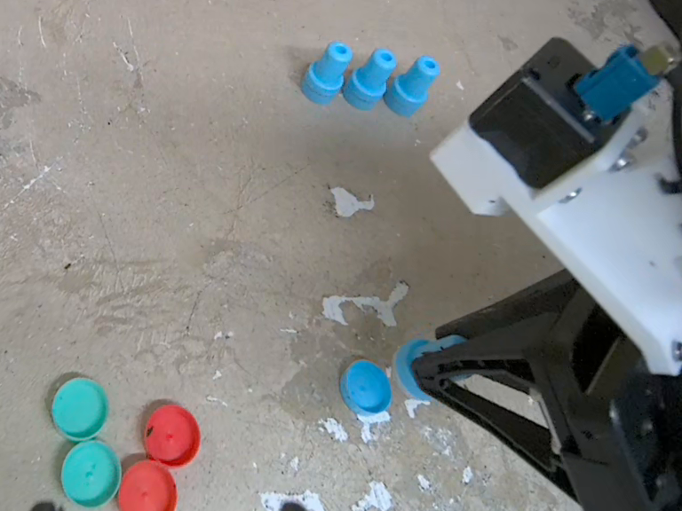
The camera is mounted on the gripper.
Query: distance from camera to the spot at x=216, y=102?
[A] 39 centimetres
[B] 9 centimetres
[C] 24 centimetres
[D] 15 centimetres
Result: A
Query: Camera-to-spot at x=510, y=475 range?
[A] 67 centimetres
[B] 37 centimetres
Result: B
Query: depth check: the spot at x=309, y=83 vs the spot at x=225, y=212, which is farther
[A] the spot at x=309, y=83
[B] the spot at x=225, y=212
Result: A
Query: camera to the spot at x=430, y=483 distance pls
[A] 34 centimetres
[B] 86 centimetres
[C] 54 centimetres
Result: A
Query: Based on this photo, what's the distance between the spot at x=510, y=475 and the spot at x=52, y=26?
[A] 14 centimetres
[B] 59 centimetres
[C] 23 centimetres
[D] 37 centimetres
Result: D
Query: Determine the distance from the spot at x=225, y=212 to the spot at x=430, y=483.
[A] 17 centimetres
[B] 28 centimetres
Result: A
